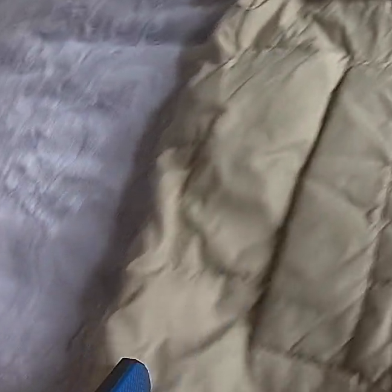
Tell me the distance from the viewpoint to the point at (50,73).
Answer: 10.1 inches
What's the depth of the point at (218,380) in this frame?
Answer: 4.8 inches
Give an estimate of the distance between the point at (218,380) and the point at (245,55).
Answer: 6.2 inches
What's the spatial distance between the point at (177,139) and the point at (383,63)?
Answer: 4.5 inches
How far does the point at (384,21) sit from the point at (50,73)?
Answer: 9.0 inches
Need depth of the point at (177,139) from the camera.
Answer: 7.0 inches
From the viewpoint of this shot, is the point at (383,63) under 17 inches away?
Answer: yes
